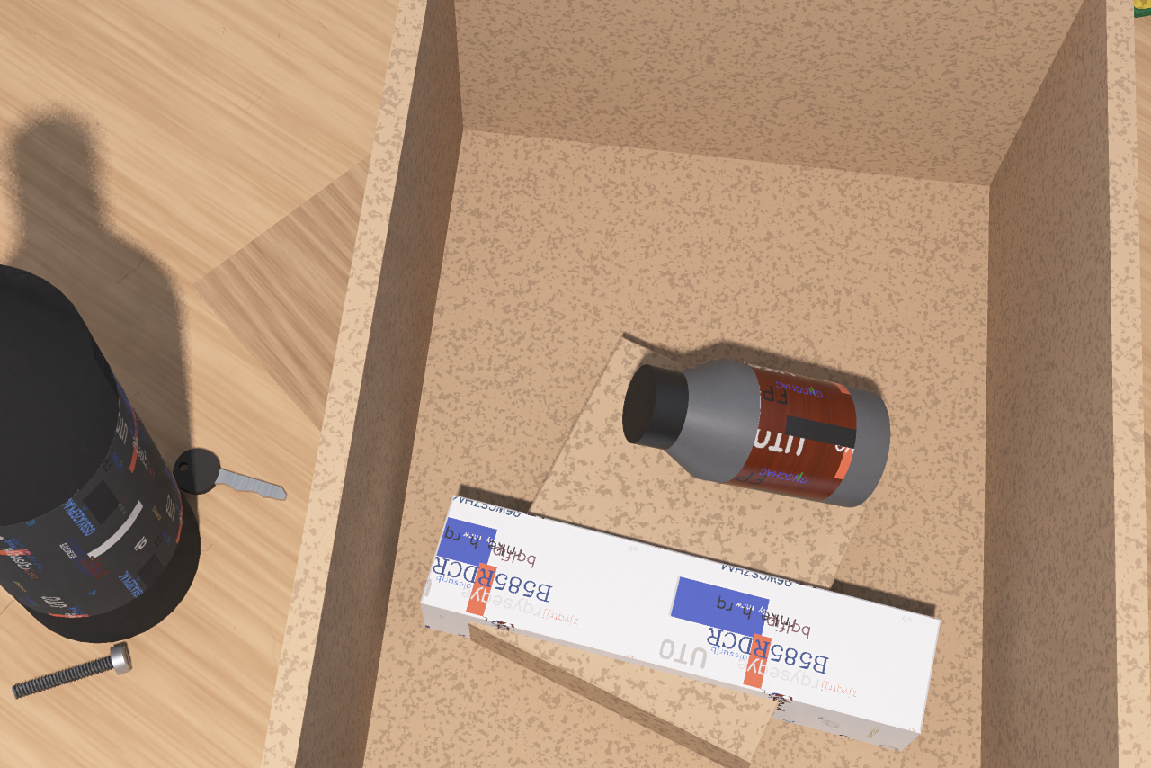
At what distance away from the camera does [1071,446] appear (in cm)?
58.4

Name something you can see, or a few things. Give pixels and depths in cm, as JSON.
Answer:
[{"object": "key", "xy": [212, 475], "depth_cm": 70.1}, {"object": "box", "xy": [686, 620], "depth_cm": 64.3}]

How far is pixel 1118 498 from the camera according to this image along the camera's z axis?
529 millimetres

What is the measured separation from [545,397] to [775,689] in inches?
6.45

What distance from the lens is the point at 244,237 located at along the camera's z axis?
0.748 metres

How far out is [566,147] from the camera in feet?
2.514

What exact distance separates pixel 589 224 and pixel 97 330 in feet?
0.720

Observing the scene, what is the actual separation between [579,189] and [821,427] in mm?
190

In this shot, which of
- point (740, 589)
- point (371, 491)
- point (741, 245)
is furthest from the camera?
point (741, 245)

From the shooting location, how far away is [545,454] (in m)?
0.708

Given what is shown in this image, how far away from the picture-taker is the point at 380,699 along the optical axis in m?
0.667

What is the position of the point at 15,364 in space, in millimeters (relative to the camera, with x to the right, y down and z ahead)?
(-163, -6, 489)

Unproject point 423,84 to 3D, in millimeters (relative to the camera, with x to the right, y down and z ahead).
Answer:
(-55, -109, 612)

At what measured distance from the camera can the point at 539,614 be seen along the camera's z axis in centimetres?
64.3

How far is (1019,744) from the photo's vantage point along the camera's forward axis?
0.609 metres

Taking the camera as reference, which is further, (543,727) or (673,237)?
(673,237)

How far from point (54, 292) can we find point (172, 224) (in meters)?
0.230

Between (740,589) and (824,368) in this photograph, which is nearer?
(740,589)
